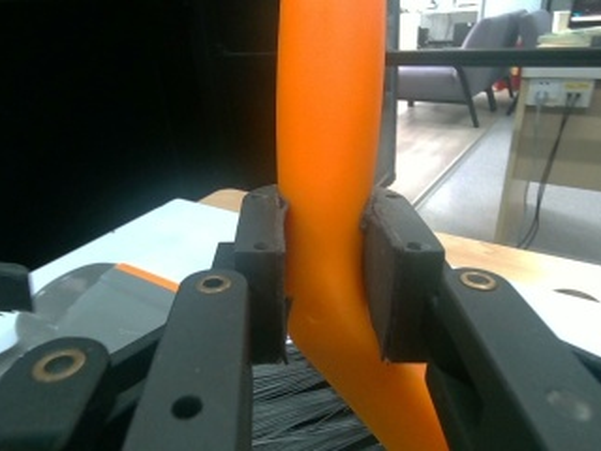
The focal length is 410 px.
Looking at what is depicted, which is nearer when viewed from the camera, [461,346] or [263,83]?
[461,346]

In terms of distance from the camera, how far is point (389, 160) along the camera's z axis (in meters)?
2.12

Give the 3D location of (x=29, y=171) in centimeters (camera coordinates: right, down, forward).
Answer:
(-70.1, -13.8, 103.0)

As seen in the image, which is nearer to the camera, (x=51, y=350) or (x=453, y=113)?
(x=51, y=350)

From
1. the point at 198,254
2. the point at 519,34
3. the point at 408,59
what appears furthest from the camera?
the point at 519,34

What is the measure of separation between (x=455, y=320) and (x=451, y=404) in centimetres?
1.4

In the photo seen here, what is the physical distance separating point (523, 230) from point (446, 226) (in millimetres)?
360

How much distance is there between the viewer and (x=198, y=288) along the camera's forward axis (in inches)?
2.74

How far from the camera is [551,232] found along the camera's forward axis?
1.56 metres

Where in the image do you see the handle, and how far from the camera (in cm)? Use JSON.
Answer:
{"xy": [329, 188], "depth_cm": 9.2}

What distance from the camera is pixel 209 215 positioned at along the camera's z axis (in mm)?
594

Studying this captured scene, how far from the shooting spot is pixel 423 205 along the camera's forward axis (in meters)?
2.03

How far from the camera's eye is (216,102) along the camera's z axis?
4.860ft

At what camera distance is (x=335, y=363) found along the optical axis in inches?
3.87

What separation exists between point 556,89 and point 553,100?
0.113 ft

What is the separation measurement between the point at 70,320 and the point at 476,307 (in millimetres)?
427

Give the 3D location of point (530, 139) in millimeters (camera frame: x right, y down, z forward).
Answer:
(771, -287, 1383)

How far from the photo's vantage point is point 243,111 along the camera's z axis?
1500mm
